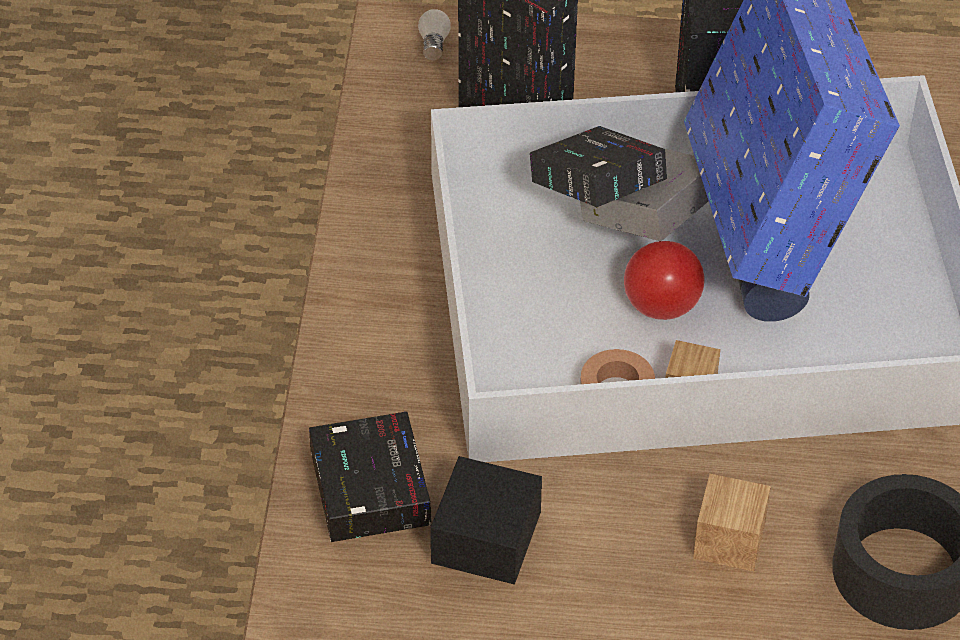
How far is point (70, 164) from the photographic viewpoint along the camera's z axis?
3440 mm

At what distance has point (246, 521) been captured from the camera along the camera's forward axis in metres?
3.05

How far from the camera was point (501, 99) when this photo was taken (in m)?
2.10

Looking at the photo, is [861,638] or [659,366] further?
[659,366]

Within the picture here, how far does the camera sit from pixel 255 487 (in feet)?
10.12

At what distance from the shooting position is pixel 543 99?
6.754ft

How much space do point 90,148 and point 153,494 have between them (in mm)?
599

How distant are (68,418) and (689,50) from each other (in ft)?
4.38

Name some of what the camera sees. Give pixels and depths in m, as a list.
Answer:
- box (369, 476): 1.862 m

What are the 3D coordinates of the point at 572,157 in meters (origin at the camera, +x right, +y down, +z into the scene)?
(0.071, -0.126, 1.987)

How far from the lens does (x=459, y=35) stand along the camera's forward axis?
2.08 metres

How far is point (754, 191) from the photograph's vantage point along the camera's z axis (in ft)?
6.14

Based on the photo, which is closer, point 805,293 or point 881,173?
point 805,293

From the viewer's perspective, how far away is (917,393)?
6.234 ft

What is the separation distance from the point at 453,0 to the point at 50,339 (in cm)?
81.3

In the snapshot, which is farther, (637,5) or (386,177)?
(637,5)

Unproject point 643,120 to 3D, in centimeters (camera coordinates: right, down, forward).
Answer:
(13.2, -16.1, 207.4)

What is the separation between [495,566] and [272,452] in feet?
4.33
